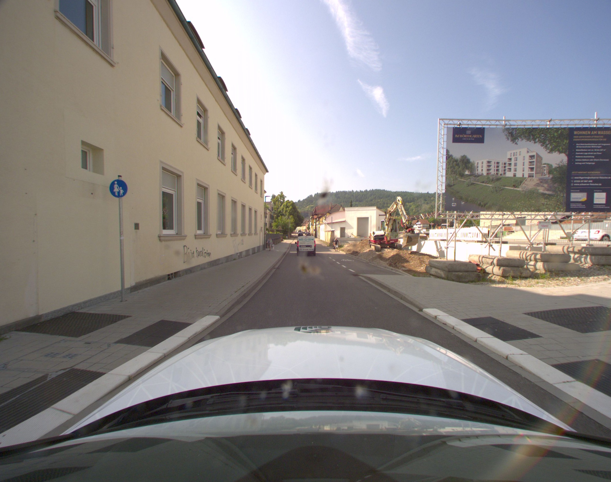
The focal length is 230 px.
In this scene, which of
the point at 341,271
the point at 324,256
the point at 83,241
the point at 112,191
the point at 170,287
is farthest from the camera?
the point at 324,256

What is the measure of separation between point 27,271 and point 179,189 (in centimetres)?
524

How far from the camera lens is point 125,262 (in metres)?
5.71

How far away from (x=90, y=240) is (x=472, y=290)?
9072 millimetres

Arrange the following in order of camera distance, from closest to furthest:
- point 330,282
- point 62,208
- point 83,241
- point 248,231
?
point 62,208
point 83,241
point 330,282
point 248,231

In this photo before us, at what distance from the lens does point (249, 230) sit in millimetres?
20292

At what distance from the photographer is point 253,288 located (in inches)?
280

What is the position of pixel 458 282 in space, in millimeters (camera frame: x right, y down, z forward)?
(4811, 1356, 7391)

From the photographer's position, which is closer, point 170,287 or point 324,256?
point 170,287

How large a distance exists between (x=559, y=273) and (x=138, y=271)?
1295 cm

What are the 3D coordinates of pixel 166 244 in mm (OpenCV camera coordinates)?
(-4692, 172, 7503)

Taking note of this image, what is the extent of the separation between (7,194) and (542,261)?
13.5 metres

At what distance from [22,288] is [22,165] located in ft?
6.37

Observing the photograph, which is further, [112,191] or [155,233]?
[155,233]

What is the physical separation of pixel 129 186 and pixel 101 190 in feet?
1.91

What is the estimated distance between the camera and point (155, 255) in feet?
22.9

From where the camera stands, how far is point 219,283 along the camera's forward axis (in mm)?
7370

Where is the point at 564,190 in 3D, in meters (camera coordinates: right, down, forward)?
(9.23, -1.74, 8.29)

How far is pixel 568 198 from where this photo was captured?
8266 millimetres

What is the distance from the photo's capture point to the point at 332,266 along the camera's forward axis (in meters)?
13.4

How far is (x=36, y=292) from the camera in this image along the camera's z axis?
12.6ft

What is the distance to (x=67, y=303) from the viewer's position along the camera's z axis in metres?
4.34

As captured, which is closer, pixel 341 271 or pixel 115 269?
pixel 115 269
